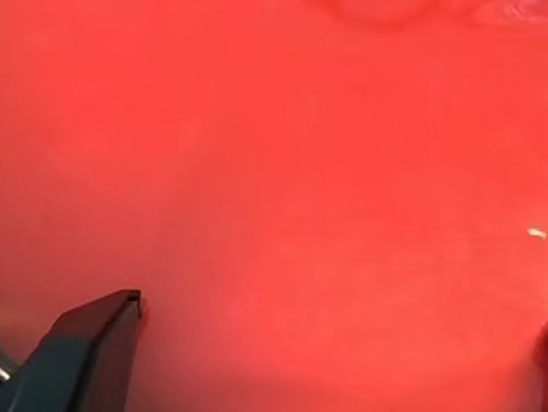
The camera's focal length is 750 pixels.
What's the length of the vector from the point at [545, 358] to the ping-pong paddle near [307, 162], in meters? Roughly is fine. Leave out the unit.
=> 0.06
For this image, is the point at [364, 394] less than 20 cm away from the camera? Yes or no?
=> Yes
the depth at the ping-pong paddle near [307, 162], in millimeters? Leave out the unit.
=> 149
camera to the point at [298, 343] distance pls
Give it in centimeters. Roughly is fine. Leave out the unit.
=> 13
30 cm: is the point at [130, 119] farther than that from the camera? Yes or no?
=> No
